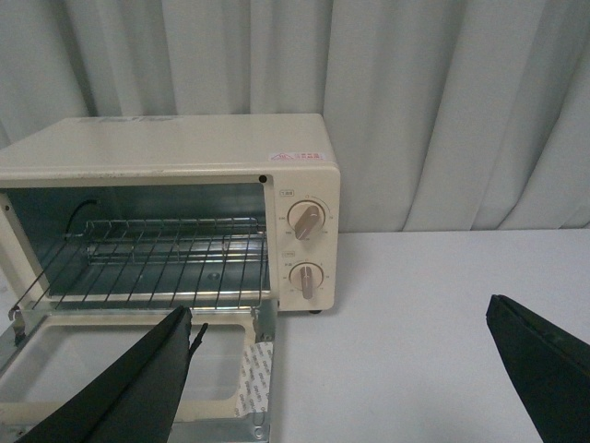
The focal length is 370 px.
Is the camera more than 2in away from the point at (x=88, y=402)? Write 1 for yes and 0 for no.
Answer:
1
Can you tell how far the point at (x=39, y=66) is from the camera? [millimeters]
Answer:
about 465mm
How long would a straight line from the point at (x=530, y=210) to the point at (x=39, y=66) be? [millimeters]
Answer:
about 749mm
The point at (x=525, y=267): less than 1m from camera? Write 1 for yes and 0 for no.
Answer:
1
